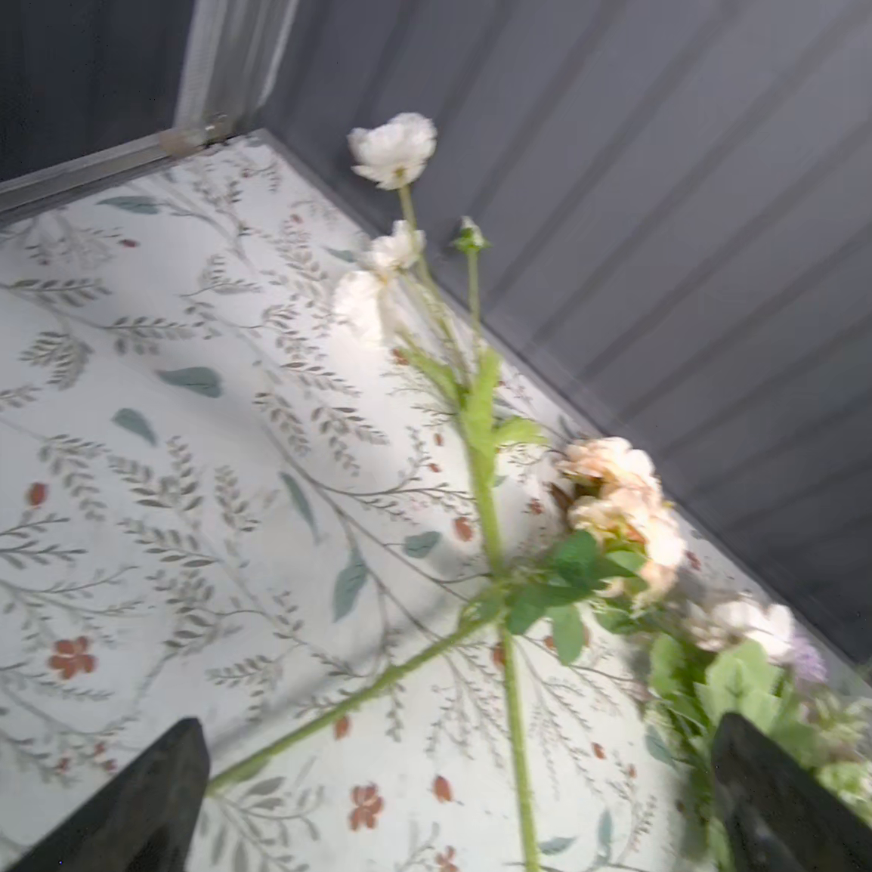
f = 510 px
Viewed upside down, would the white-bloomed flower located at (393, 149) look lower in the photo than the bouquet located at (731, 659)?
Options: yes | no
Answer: yes
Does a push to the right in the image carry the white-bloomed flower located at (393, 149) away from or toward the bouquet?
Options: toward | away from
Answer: toward
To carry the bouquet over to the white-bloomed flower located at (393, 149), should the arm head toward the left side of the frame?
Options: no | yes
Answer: yes
